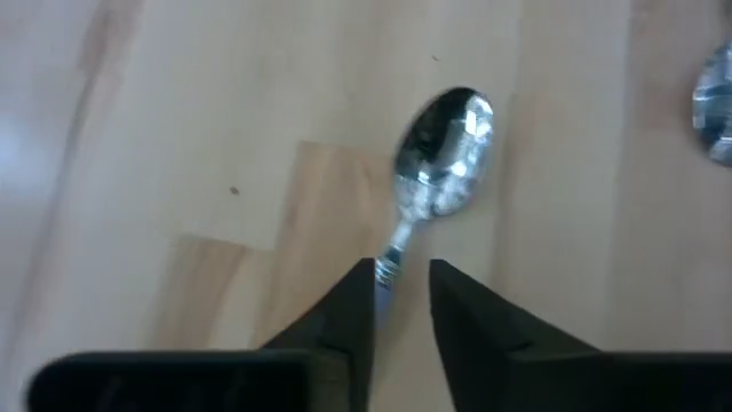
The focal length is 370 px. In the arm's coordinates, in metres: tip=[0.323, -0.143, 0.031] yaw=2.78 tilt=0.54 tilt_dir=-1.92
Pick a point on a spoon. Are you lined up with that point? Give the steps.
Spoon: at (440, 161)
Going straight down, the gripper lands at: (396, 276)
Gap right in the image ≈ 0.016 m
Gap up in the image ≈ 0.040 m
Image right, in the arm's axes = (cos(yaw), sin(yaw)) = (cos(2.78), sin(2.78)) = (-0.935, 0.354)
Image up, in the arm's axes = (-sin(yaw), cos(yaw)) = (-0.354, -0.935)
Move = gap right × image right + gap up × image up = 0.016 × (-0.935, 0.354) + 0.040 × (-0.354, -0.935) = (-0.029, -0.032) m
Goal = tip + move = (0.323, -0.143) + (-0.029, -0.032) = (0.294, -0.175) m
Distance to move = √((-0.029)² + (-0.032)²) = 0.043 m
Lined up (within 0.02 m)? 0.043 ≥ 0.02, so no
